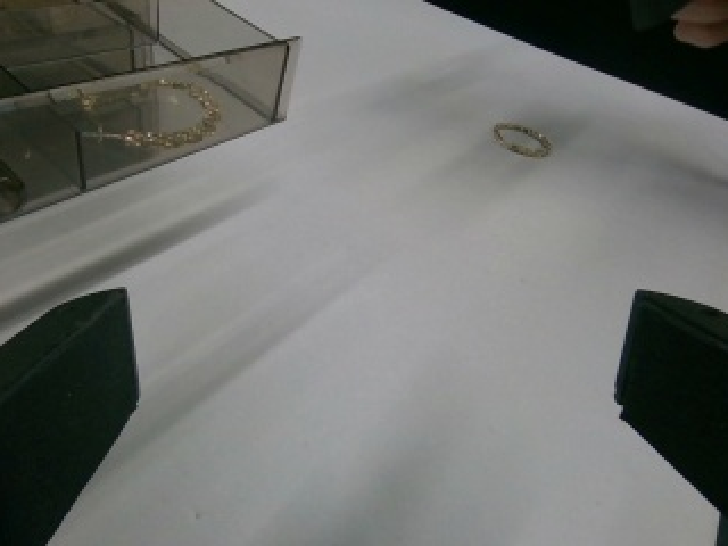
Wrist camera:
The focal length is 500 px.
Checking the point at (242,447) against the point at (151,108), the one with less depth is the point at (151,108).
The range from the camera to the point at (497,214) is 29.3 cm.
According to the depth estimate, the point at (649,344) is 7.7 cm from the camera.
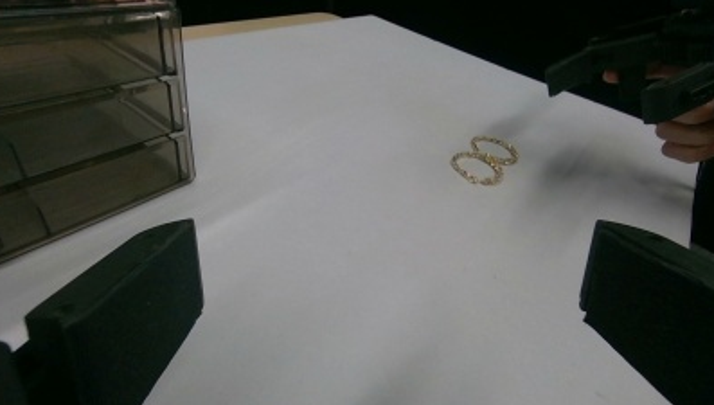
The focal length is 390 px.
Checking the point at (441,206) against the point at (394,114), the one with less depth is the point at (441,206).
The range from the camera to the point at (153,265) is 6.9 cm.
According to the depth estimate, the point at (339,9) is 144.5 cm from the camera.
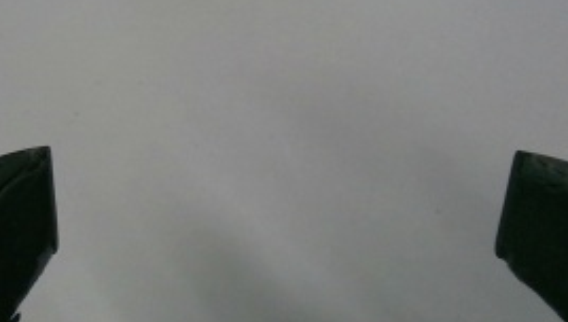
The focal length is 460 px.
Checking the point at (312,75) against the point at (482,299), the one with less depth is the point at (482,299).
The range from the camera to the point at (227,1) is 22.3 cm.
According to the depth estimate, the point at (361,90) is 17.9 cm from the camera.
